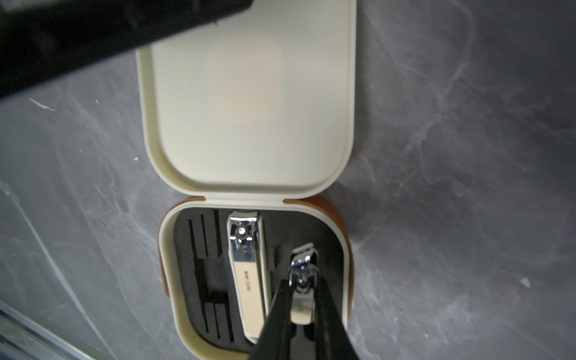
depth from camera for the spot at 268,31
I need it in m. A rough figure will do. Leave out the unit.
0.10
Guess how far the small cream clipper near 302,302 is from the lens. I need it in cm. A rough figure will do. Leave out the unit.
9
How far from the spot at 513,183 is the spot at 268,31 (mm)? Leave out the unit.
139
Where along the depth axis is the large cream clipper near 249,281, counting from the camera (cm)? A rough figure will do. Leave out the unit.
11
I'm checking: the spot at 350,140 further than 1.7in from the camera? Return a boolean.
true
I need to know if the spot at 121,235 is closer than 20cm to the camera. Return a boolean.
true
